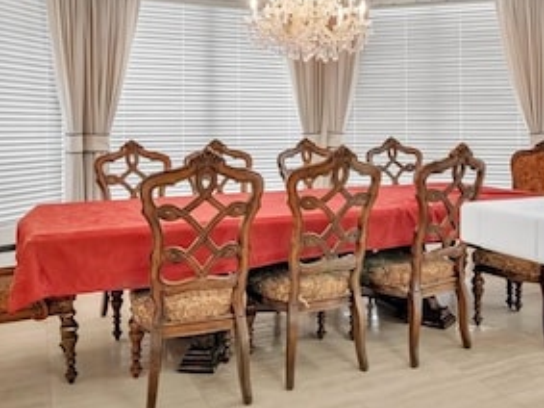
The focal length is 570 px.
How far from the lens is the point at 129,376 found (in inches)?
114

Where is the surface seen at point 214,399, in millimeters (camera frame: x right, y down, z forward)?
(-239, 839, 2647)

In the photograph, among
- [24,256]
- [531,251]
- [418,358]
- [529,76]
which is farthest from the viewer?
[529,76]

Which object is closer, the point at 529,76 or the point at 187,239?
the point at 187,239

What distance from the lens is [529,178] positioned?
161 inches

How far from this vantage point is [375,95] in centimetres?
522

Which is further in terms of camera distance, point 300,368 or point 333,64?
point 333,64

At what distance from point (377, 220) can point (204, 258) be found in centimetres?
95

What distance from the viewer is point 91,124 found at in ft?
14.6

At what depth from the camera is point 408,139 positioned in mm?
5194

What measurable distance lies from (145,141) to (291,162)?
129 centimetres

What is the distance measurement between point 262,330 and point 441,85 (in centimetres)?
287

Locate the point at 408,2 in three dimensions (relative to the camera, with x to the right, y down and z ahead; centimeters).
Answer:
(125, -184, 497)

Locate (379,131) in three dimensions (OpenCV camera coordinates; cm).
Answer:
(102, -68, 524)

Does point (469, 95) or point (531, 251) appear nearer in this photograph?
point (531, 251)

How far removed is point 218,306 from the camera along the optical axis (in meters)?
2.52

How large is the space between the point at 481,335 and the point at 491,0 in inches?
119

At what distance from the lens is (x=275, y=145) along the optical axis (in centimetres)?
526

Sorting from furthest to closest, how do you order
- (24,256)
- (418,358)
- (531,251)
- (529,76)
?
(529,76), (418,358), (24,256), (531,251)

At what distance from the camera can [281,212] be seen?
2920mm

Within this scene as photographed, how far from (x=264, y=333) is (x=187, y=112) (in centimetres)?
228

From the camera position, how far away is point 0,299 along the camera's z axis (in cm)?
263

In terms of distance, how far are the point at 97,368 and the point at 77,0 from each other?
8.93 feet
